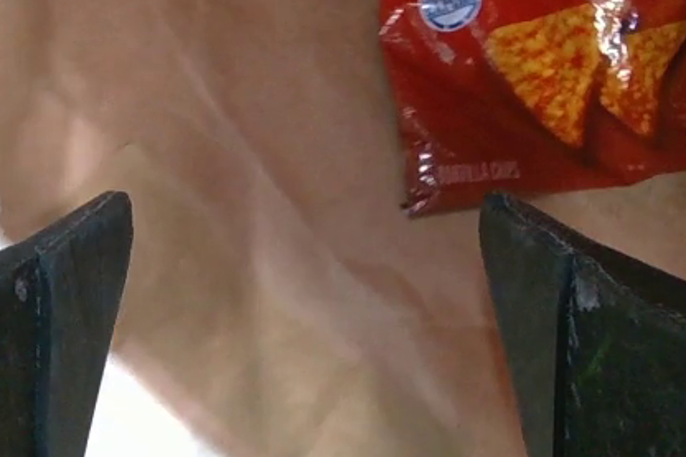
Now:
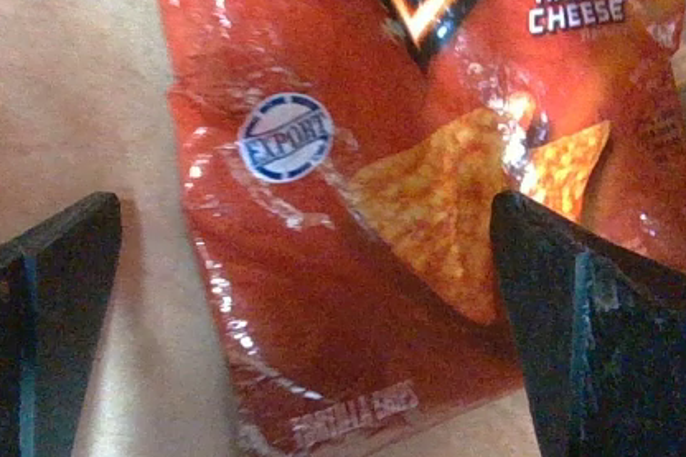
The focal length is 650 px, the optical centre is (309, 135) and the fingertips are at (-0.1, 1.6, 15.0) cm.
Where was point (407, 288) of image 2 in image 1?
[521, 114]
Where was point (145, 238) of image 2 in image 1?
[356, 56]
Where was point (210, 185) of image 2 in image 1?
[398, 28]
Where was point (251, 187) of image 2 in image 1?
[424, 31]
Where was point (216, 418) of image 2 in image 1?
[392, 164]
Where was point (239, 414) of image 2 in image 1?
[406, 162]
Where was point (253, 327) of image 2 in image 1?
[418, 114]
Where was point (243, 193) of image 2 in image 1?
[418, 35]
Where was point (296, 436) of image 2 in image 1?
[438, 176]
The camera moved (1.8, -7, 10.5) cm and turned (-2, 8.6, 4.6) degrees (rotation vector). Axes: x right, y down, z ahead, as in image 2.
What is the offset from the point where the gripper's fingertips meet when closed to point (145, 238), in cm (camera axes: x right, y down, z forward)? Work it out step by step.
In image 1: (356, 56)
Lens distortion: small
Without the rotation = (356, 56) rotated by (2, -8.6, -4.6) degrees = (251, 33)
Shift in y = 33 − 238 = -205 px
Pixels from centre = 33 − 135 = -102 px
Depth = (focal length × move down − pixels from centre × move ahead) / shift = (650 × (-7) − (-102) × 10.5) / (-205) = (-4550 − (-1071)) / (-205) = -3479 / (-205) = 17.0 cm
Right of the camera = (x − centre x) × depth / focal length = (145 − 309) × 17.0 / 650 = -4.3 cm
Down from the camera = (y − centre y) × depth / focal length = (238 − 135) × 17.0 / 650 = 2.7 cm
Offset = (right, down, depth) − fingertips = (-4.3, 2.7, 17.0) − (-0.1, 1.6, 15.0) = (-4.2, 1.1, 2.0) cm
Is that point where the fingertips would close? no
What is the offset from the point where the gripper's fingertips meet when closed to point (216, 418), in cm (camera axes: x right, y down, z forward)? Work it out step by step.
In image 1: (392, 164)
Lens distortion: small
Without the rotation = (392, 164) rotated by (2, -8.6, -4.6) degrees = (295, 138)
Shift in y = 138 − 418 = -280 px
Pixels from centre = 138 − 135 = 3 px
Depth = (focal length × move down − pixels from centre × move ahead) / shift = (650 × (-7) − 3 × 10.5) / (-280) = (-4550 − 31.5) / (-280) = -4581.5 / (-280) = 16.4 cm
Right of the camera = (x − centre x) × depth / focal length = (216 − 309) × 16.4 / 650 = -2.3 cm
Down from the camera = (y − centre y) × depth / focal length = (418 − 135) × 16.4 / 650 = 7.1 cm
Offset = (right, down, depth) − fingertips = (-2.3, 7.1, 16.4) − (-0.1, 1.6, 15.0) = (-2.2, 5.5, 1.4) cm
Is that point where the fingertips would close? no
